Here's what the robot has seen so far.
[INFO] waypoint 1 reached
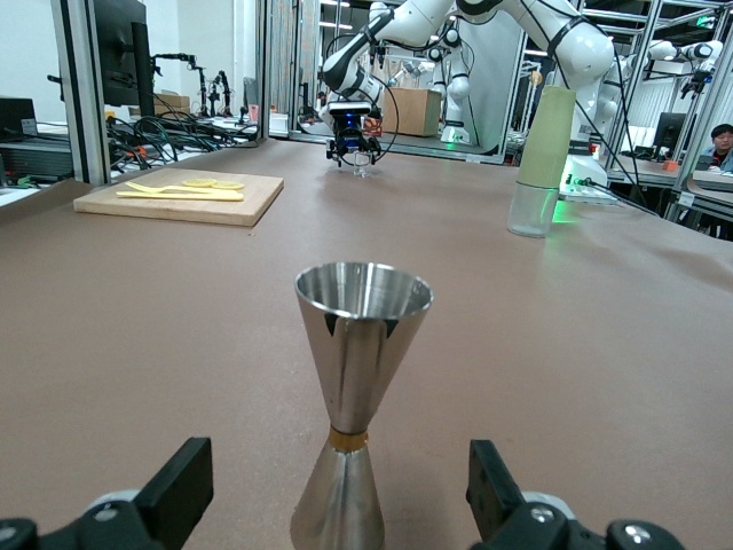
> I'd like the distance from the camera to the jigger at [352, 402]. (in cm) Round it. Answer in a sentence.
I'd say 15 centimetres.
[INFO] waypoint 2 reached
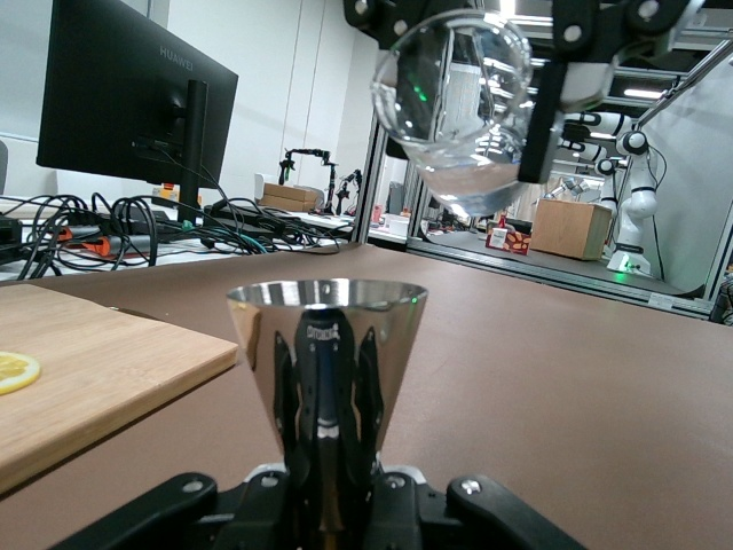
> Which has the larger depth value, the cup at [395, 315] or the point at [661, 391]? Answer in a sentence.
The point at [661, 391] sits farther back.
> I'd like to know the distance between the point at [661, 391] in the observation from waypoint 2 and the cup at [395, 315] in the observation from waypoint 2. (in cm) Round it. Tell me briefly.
approx 54 centimetres
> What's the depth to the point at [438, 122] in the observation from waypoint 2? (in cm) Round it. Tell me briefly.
21 centimetres from the camera.
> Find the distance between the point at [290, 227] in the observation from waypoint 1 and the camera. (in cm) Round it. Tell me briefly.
64 centimetres from the camera.
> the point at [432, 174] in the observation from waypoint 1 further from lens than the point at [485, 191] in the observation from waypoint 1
yes
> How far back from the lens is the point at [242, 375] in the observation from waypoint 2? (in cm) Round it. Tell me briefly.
36 centimetres.
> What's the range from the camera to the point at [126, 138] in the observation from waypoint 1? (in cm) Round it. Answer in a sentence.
I'd estimate 112 centimetres.
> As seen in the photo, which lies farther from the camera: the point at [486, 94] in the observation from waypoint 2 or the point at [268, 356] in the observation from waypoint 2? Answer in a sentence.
The point at [486, 94] in the observation from waypoint 2 is further away.
